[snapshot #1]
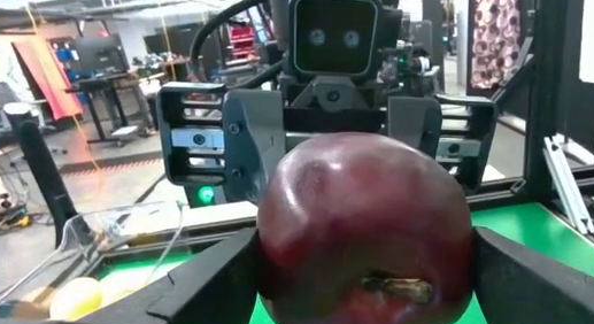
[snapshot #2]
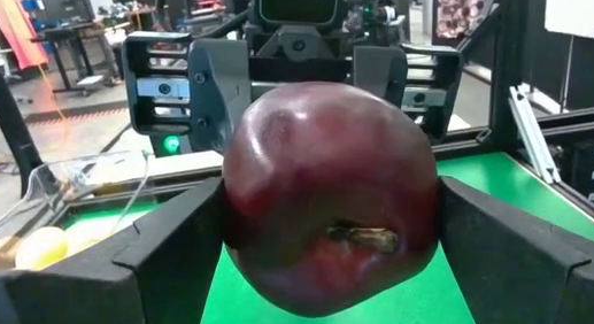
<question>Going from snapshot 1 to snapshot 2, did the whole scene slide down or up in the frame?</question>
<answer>up</answer>
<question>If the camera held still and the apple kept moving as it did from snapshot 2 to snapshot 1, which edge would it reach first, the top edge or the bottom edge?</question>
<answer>the bottom edge</answer>
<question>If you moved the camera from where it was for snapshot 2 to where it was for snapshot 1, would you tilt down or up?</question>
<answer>up</answer>
